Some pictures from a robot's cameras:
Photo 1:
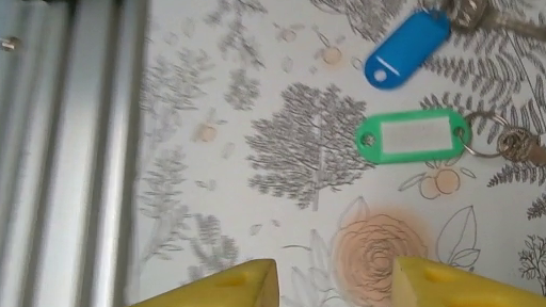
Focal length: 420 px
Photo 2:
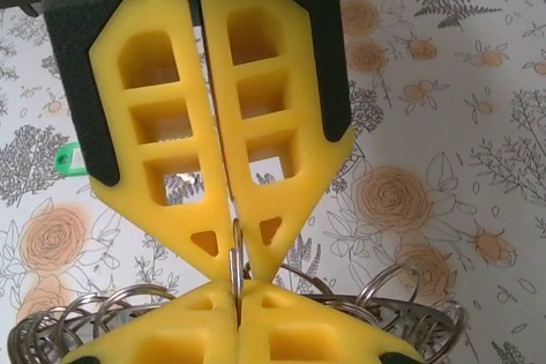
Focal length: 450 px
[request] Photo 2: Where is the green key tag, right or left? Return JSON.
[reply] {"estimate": "left"}
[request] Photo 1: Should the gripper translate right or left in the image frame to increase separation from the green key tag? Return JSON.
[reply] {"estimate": "left"}
